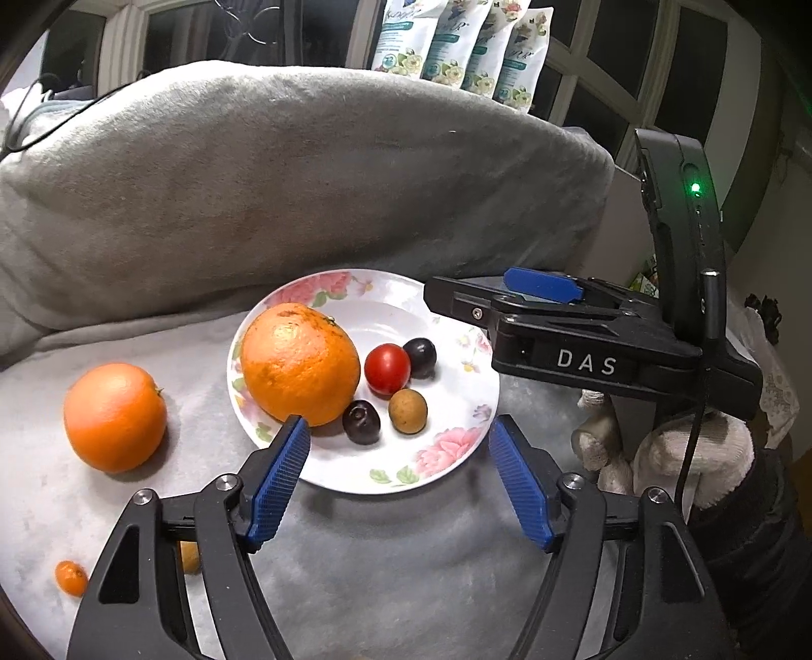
- What's the grasp width for the cherry tomato near (387,367)? Tell me briefly.
- I'd estimate 0.031 m.
- Give me the width of the dark round fruit near (359,420), please. Tell me briefly.
- Close to 0.022 m.
- Which of the small orange fruit near (300,360) and the dark round fruit near (359,420) is at the front, depth-wise? Tell me briefly.
- The small orange fruit is nearer.
